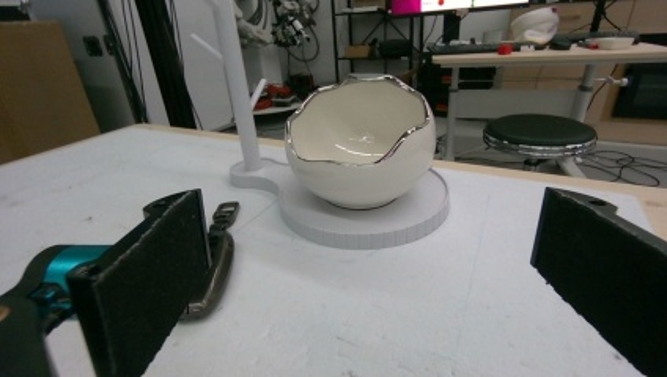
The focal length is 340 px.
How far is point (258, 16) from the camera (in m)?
2.701
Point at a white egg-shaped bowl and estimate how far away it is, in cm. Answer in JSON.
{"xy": [359, 134], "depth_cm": 35.9}
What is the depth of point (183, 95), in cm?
132.3
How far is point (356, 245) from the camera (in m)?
0.278
